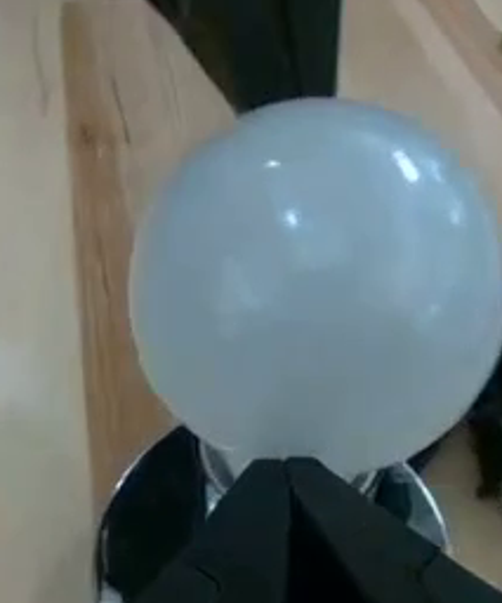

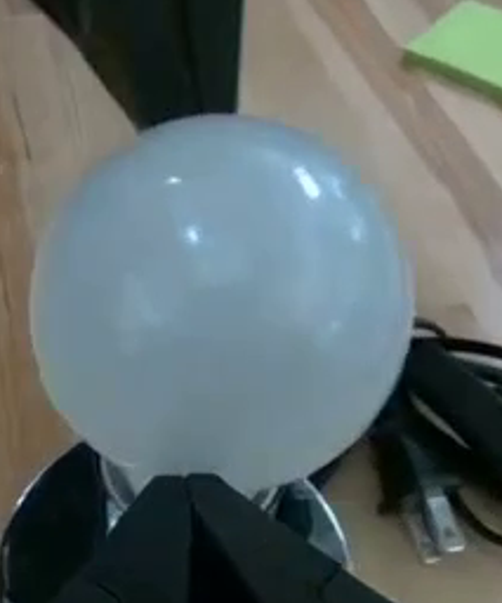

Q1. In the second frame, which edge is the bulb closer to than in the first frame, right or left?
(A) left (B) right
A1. (A)

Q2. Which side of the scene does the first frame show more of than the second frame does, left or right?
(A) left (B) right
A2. (A)

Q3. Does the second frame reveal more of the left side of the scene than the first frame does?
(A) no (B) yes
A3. (A)

